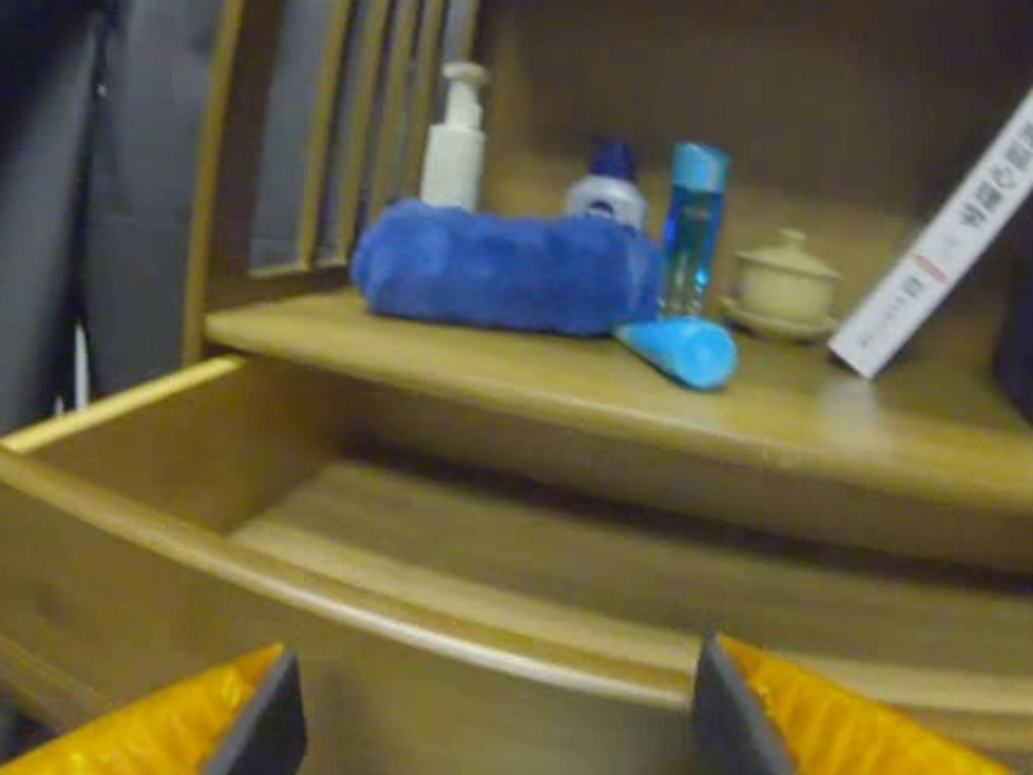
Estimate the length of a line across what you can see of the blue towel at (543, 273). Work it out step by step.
Actual span ≈ 16.7 cm
Edge pixels: (353, 256), (658, 284)
Span in pixels = √((658 − 353)² + (284 − 256)²) = 306 px
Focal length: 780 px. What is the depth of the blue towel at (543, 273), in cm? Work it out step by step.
Distance from the camera = focal length × actual span / span in pixels = 780 × 16.7 / 306 = 42.6 cm
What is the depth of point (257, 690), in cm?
12.3
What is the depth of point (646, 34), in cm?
58.7
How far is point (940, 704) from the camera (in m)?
0.285
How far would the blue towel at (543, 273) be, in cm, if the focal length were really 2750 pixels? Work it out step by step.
Distance from the camera = focal length × actual span / span in pixels = 2750 × 16.7 / 306 = 150.1 cm
